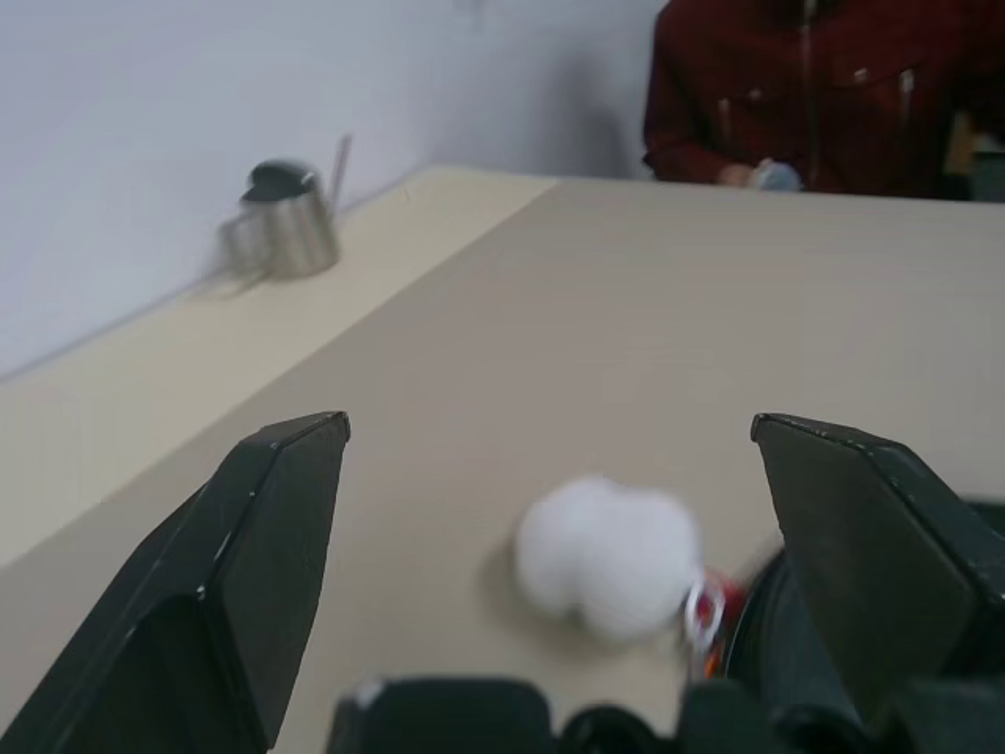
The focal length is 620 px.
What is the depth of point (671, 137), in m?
1.020
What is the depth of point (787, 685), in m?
0.201
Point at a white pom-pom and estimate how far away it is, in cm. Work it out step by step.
Position in the image: (608, 553)
Opposite edges: (526, 515), (687, 590)
Span in pixels = sqrt((687 - 526)**2 + (590 - 515)**2) = 178 px
Real span ~ 6.6 cm
Depth = focal length * real span / span in pixels = 620 * 6.6 / 178 = 23.0 cm
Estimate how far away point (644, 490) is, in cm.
28.9
